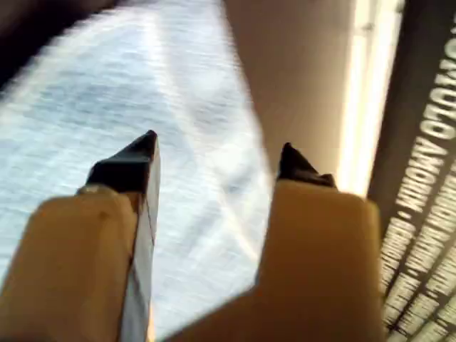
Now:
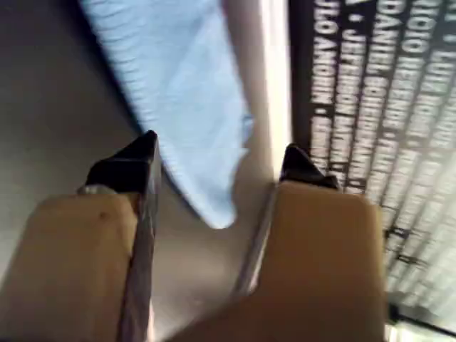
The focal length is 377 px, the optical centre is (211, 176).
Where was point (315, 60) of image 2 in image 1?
[408, 162]
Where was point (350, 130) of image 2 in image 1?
[439, 244]
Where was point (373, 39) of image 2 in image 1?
out of view
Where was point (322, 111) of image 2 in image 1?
[405, 215]
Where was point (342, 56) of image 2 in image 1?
[450, 167]
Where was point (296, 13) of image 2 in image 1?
[393, 104]
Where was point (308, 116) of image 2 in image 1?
[385, 214]
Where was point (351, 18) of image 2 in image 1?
out of view
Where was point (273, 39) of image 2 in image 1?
[353, 145]
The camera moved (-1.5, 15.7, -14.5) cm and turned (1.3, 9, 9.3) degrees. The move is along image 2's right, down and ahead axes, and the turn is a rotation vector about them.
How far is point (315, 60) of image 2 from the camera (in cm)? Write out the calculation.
In image 1: (408, 162)
Lens distortion: small
Without the rotation = (408, 162) rotated by (-1.3, -9, -9.3) degrees = (334, 146)
Disparity in y = 146 - 60 = 86 px
Pixels from centre = 146 - 176 = -30 px
Depth = (focal length * move down - pixels from centre * move ahead) / disparity = (377 * 15.7 - (-30) * (-14.5)) / 86 = (5918.9 - 435) / 86 = 5483.9 / 86 = 63.8 cm
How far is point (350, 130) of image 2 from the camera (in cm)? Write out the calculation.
In image 1: (439, 244)
Lens distortion: small
Without the rotation = (439, 244) rotated by (-1.3, -9, -9.3) degrees = (373, 217)
Disparity in y = 217 - 130 = 87 px
Pixels from centre = 217 - 176 = 41 px
Depth = (focal length * move down - pixels from centre * move ahead) / disparity = (377 * 15.7 - 41 * (-14.5)) / 87 = (5918.9 - (-594.5)) / 87 = 6513.4 / 87 = 74.9 cm
